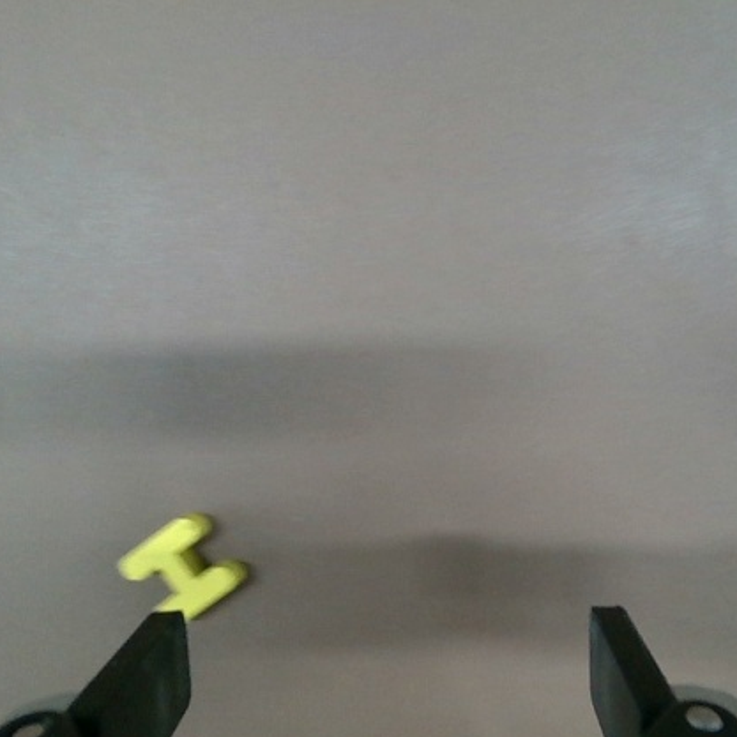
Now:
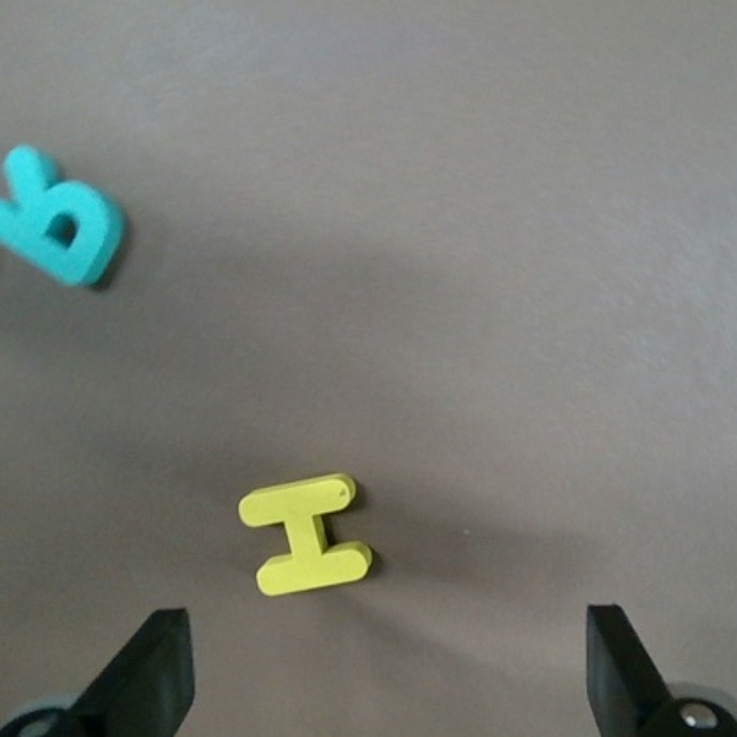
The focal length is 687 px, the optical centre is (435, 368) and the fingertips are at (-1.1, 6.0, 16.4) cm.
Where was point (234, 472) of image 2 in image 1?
[114, 545]
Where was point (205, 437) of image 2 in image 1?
[83, 528]
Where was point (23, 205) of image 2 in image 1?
out of view
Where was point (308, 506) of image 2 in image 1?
[169, 547]
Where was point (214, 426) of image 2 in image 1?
[85, 517]
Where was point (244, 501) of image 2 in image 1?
[121, 562]
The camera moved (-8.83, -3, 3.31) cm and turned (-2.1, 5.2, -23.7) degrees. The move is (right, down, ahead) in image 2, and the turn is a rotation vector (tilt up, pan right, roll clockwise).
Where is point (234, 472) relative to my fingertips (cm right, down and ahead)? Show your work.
Match in image 1: (114, 545)
Lens distortion: small
With the camera's turn undone = (114, 545) rotated by (2.1, -5.2, 23.7) degrees = (-4, 364)
Shift in x = -4 − 234 = -238 px
Pixels from centre = -4 − 435 = -439 px
Depth = (focal length × move right − pixels from centre × move ahead) ÷ shift = (687 × (-8.83) − (-439) × 3.31) ÷ (-238) = (-6066.21 − (-1453.09)) ÷ (-238) = -4613.12 ÷ (-238) = 19.4 cm
Right of the camera = (x − centre x) × depth ÷ focal length = (234 − 435) × 19.4 ÷ 687 = -5.7 cm
Down from the camera = (y − centre y) × depth ÷ focal length = (472 − 368) × 19.4 ÷ 687 = 2.9 cm
From the fingertips = (right, down, depth) − fingertips = (-5.7, 2.9, 19.4) − (-1.1, 6.0, 16.4) = (-4.6, -3.1, 3.0) cm
Between the fingers? no
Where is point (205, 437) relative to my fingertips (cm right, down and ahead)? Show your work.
Match in image 1: (83, 528)
Lens distortion: small
With the camera's turn undone = (83, 528) rotated by (2.1, -5.2, 23.7) degrees = (-29, 335)
Shift in x = -29 − 205 = -234 px
Pixels from centre = -29 − 435 = -464 px
Depth = (focal length × move right − pixels from centre × move ahead) ÷ shift = (687 × (-8.83) − (-464) × 3.31) ÷ (-234) = (-6066.21 − (-1535.84)) ÷ (-234) = -4530.37 ÷ (-234) = 19.4 cm
Right of the camera = (x − centre x) × depth ÷ focal length = (205 − 435) × 19.4 ÷ 687 = -6.5 cm
Down from the camera = (y − centre y) × depth ÷ focal length = (437 − 368) × 19.4 ÷ 687 = 1.9 cm
From the fingertips = (right, down, depth) − fingertips = (-6.5, 1.9, 19.4) − (-1.1, 6.0, 16.4) = (-5.4, -4.1, 3.0) cm
Between the fingers? no
